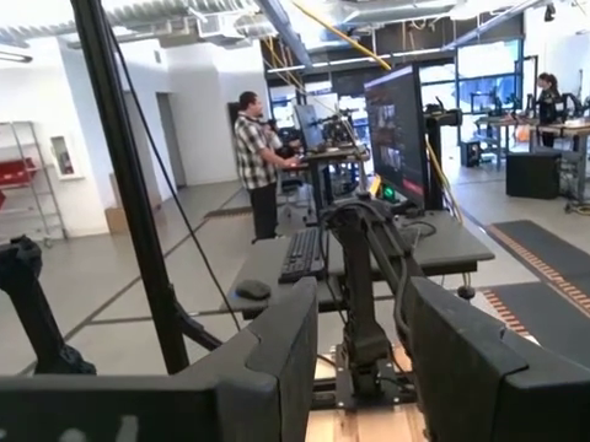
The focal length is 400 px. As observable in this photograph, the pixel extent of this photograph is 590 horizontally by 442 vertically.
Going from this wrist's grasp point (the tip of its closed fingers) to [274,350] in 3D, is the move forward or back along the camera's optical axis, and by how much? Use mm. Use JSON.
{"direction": "back", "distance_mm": 42}

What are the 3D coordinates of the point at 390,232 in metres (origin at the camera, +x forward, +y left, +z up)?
(0.556, -0.136, -0.017)

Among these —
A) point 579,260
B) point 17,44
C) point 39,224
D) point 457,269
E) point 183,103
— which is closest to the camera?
point 457,269

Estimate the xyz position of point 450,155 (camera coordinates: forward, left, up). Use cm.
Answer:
(658.5, -265.4, 111.9)

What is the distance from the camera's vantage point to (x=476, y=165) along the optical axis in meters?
6.355

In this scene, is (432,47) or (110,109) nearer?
(110,109)

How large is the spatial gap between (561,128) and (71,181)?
635.9cm

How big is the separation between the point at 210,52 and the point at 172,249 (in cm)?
327.3

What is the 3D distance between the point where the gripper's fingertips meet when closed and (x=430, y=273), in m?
1.035

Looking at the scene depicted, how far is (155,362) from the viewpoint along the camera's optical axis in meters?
2.606

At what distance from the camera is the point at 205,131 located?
6597mm

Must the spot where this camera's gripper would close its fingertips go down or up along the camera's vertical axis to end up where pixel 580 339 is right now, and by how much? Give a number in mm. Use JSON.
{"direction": "down", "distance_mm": 663}

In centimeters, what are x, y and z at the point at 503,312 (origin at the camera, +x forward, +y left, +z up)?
(253.4, -139.0, -61.2)

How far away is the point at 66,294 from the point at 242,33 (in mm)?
4095

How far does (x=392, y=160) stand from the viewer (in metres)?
1.248

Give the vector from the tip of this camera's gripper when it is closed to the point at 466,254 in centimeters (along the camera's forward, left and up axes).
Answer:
(95.9, -45.7, -7.5)

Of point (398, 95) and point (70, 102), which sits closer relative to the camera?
point (398, 95)

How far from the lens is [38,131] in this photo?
5374 millimetres

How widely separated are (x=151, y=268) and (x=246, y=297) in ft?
1.566

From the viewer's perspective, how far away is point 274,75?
6.049 m

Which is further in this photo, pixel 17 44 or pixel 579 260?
pixel 17 44

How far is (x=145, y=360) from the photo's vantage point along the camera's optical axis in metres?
2.656

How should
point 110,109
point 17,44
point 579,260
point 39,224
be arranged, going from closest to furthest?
1. point 110,109
2. point 579,260
3. point 17,44
4. point 39,224

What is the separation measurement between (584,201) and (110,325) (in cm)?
506.8

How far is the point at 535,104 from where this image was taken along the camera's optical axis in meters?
5.182

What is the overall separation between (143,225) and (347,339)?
432mm

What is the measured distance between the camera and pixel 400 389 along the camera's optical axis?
775 millimetres
